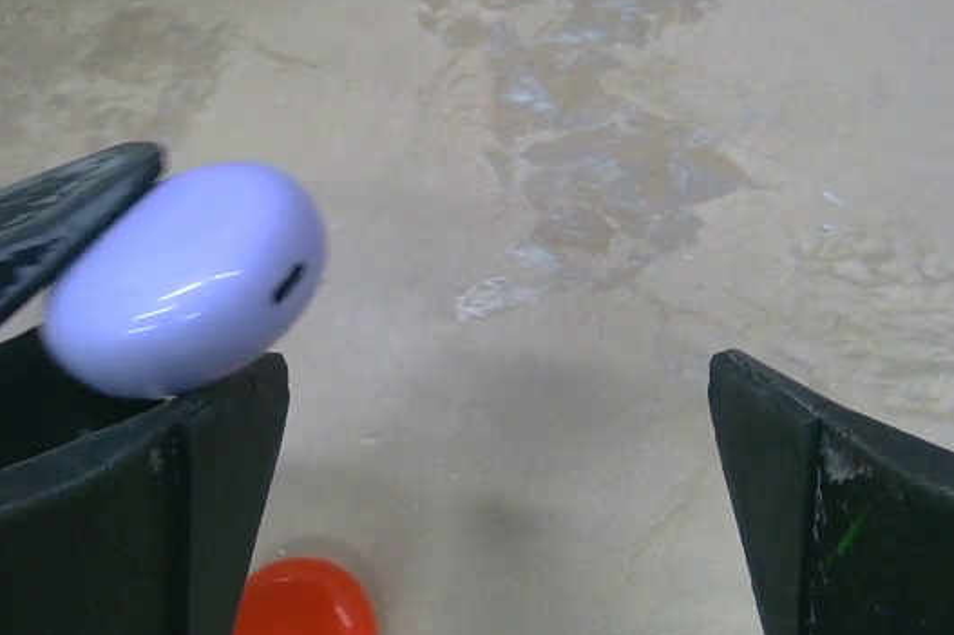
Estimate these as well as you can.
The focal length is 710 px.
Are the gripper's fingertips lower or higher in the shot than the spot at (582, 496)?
higher

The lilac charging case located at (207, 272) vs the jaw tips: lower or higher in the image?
higher

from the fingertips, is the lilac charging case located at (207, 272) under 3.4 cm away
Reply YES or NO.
NO

